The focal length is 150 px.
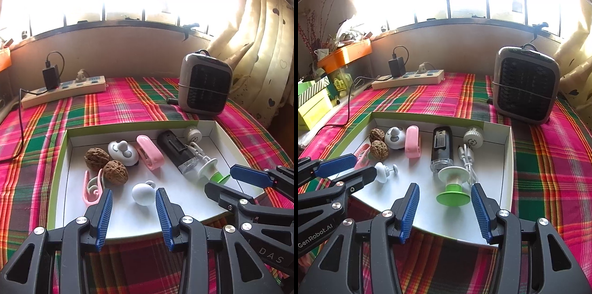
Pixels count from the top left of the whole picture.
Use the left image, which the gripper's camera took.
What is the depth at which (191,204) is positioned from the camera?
156mm

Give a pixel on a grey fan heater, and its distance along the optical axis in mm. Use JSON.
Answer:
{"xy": [204, 87], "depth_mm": 264}

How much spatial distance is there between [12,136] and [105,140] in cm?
22.0

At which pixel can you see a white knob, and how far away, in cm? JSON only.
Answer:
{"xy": [144, 194], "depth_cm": 13.8}

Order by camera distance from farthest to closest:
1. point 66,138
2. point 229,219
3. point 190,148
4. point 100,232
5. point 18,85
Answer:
point 18,85 > point 190,148 > point 66,138 > point 229,219 > point 100,232

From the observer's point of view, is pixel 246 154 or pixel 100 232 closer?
pixel 100 232

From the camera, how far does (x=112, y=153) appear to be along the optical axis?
173 millimetres

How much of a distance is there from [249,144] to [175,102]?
0.651ft

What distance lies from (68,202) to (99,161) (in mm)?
61

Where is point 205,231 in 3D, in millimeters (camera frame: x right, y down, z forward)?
(36, 48, 70)

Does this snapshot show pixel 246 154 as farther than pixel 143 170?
Yes

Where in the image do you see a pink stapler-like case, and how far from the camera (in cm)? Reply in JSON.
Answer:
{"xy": [150, 151], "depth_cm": 17.8}

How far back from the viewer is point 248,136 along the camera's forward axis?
0.930ft

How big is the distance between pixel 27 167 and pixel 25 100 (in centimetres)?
25.6

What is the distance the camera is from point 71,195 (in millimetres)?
144

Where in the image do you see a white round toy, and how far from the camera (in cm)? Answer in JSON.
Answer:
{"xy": [123, 149], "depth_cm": 17.6}

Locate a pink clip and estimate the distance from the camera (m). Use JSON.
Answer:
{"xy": [93, 188], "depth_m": 0.144}

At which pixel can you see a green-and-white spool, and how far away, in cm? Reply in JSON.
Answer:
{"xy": [211, 171], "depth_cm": 16.6}

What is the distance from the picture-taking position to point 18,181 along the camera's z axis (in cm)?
14.4

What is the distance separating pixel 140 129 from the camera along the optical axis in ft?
0.682

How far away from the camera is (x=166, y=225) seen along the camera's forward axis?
0.252 ft

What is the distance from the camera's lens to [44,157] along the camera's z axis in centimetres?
18.2

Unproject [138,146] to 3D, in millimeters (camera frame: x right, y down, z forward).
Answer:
(-11, -1, 205)
